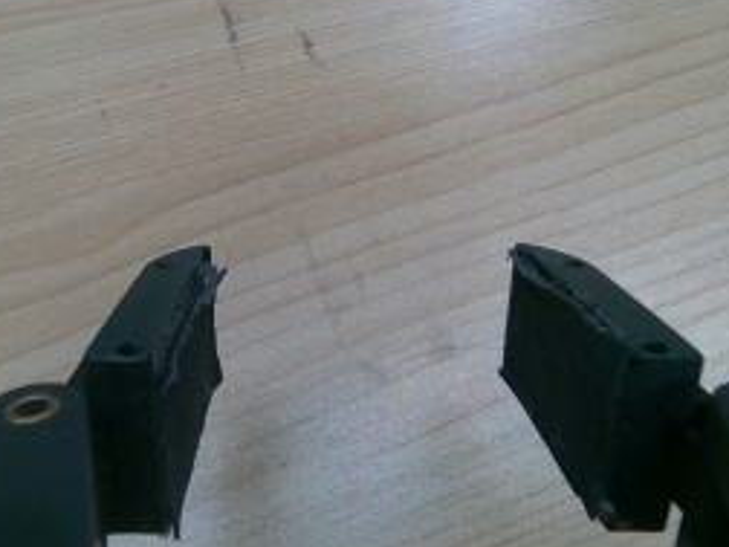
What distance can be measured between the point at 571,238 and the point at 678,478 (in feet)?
0.290

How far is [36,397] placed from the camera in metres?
0.067

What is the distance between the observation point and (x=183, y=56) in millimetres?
185

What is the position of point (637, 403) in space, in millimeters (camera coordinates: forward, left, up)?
(75, -31, -15)

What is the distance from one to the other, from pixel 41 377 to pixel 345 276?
0.242 feet

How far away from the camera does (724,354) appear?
145 millimetres

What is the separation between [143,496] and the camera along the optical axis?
0.072 m

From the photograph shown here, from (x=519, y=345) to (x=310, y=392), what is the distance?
0.174ft

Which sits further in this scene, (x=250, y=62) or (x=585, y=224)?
(x=250, y=62)

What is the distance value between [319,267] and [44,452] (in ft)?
0.320

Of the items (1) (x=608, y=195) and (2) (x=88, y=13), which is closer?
(1) (x=608, y=195)

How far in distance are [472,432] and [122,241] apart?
0.095m

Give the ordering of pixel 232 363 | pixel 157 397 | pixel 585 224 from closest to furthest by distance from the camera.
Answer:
pixel 157 397, pixel 232 363, pixel 585 224

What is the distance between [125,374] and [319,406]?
2.82 inches

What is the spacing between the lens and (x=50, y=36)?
189mm

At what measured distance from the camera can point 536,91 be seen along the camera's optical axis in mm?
181

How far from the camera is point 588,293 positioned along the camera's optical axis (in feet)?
0.282

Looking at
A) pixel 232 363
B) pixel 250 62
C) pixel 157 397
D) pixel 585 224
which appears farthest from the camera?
pixel 250 62

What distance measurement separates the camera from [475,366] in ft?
0.466

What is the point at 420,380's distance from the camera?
140 mm

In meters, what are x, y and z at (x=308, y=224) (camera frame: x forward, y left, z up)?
(0.158, 0.015, 0.012)

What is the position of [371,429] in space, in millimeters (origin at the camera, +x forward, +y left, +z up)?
(134, -1, -33)

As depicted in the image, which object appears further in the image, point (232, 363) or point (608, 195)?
point (608, 195)
